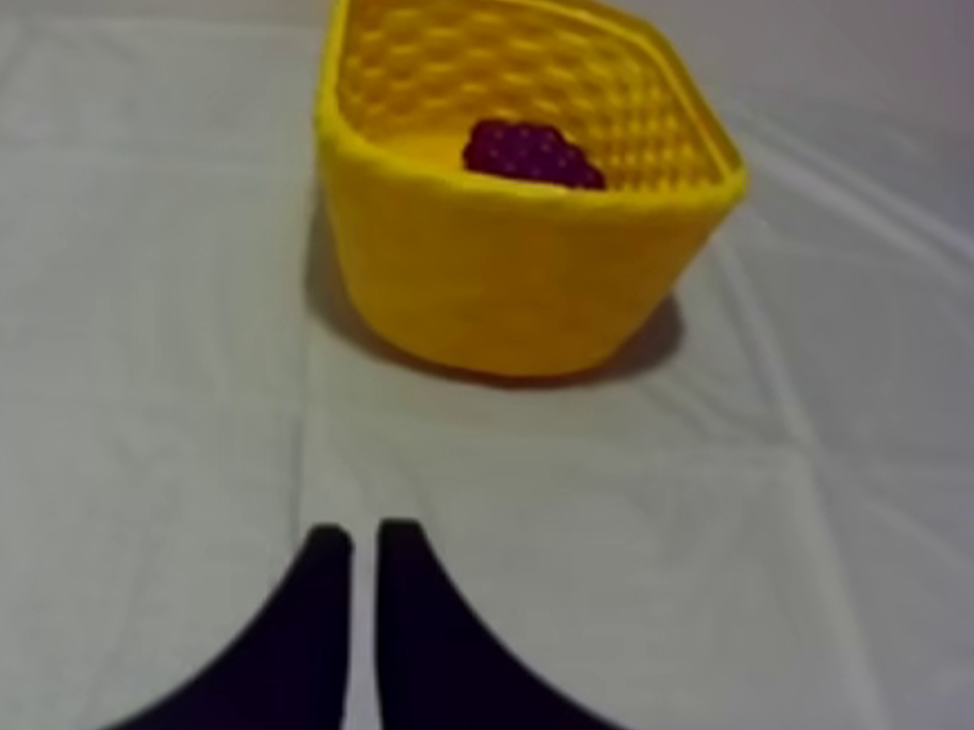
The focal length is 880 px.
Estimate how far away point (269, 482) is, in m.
0.324
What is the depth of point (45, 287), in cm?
38.2
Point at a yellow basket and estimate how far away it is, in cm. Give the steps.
Pixel: (507, 274)
Opposite edges: (321, 147), (725, 214)
Span in the image = sqrt((725 - 321)**2 + (214 - 147)**2) = 410 px
Physical span ~ 15.6 cm
Depth = focal length * physical span / span in the image = 880 * 15.6 / 410 = 33.5 cm
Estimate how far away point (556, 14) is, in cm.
45.8
